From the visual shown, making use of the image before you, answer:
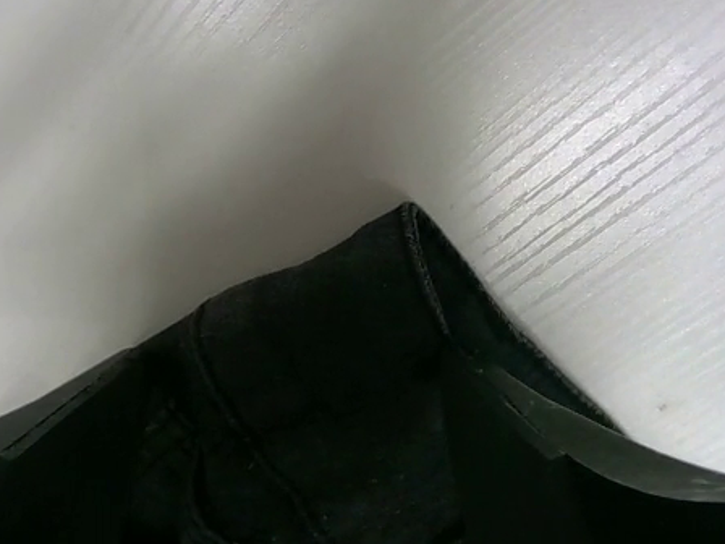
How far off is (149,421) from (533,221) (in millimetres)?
100

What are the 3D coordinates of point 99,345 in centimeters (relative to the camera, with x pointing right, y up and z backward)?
(-6.8, -1.9, -16.2)

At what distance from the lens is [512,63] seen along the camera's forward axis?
13.1cm

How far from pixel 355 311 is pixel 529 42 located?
6.5 centimetres

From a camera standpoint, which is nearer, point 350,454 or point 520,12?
point 520,12

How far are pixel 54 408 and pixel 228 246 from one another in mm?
59

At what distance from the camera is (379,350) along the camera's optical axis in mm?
143

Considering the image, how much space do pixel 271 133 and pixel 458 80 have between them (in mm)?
40

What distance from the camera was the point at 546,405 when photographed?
106mm

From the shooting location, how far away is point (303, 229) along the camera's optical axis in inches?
5.79

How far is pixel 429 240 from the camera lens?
14.1 centimetres

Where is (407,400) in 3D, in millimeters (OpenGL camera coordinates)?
(10, -29, -146)

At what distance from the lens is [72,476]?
0.098m

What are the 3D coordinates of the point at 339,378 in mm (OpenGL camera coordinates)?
(-5, -24, -144)

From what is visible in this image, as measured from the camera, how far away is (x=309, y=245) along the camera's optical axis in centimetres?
14.9

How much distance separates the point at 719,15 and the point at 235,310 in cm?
11.4

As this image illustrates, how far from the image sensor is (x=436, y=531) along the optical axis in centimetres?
15.7

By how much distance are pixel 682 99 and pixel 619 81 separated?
14 millimetres

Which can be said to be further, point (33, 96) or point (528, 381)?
point (528, 381)

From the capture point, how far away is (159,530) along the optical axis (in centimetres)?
15.5
